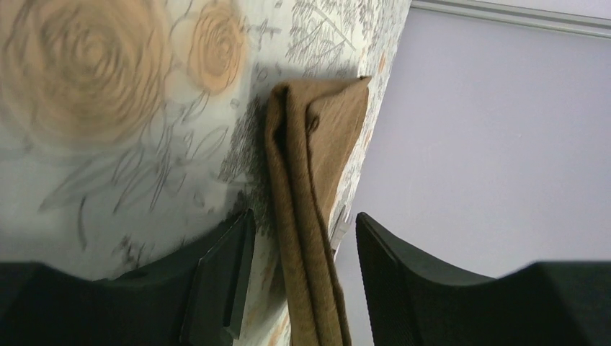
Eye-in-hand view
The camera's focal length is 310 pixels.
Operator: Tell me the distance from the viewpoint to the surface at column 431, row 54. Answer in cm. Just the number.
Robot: 76.2
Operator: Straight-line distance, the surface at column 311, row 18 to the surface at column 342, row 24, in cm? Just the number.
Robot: 6.9
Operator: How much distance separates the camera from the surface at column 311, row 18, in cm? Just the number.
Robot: 16.1
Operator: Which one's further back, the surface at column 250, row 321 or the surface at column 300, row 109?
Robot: surface at column 250, row 321
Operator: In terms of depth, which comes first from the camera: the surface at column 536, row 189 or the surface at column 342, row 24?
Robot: surface at column 342, row 24
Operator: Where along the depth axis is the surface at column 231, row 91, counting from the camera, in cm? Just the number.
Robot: 10.9
